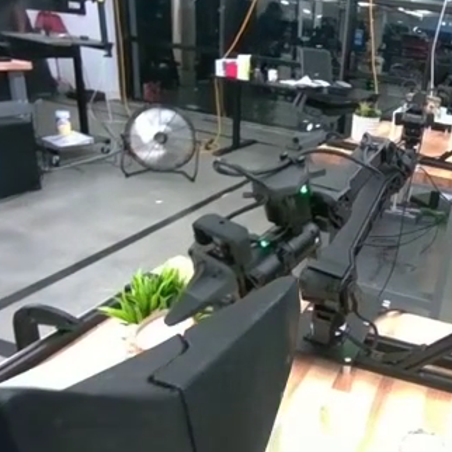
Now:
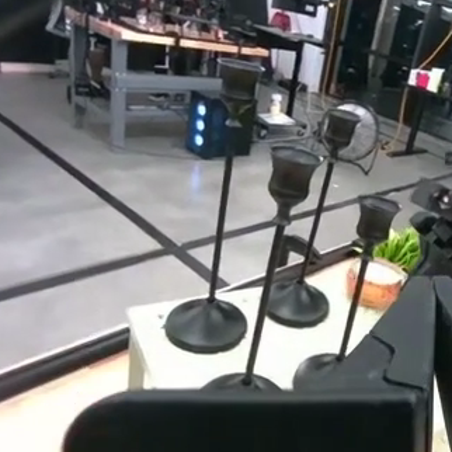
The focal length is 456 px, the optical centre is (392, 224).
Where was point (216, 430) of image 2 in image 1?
on the gripper
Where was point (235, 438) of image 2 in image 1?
on the gripper
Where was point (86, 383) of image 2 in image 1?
out of view
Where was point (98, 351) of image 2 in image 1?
out of view
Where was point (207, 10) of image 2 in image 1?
out of view
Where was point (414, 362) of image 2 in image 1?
on the gripper
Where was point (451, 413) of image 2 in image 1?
on the gripper
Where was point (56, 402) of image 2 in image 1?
out of view
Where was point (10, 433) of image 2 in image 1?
out of view
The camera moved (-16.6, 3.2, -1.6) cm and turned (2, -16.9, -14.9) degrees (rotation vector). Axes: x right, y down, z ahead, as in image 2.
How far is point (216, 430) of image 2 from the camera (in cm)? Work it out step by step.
Match in image 1: it moves with the camera, so can't triangulate
Estimated depth ≈ 3.6 cm
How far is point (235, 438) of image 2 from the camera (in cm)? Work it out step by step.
Match in image 1: it moves with the camera, so can't triangulate
Estimated depth ≈ 3.6 cm
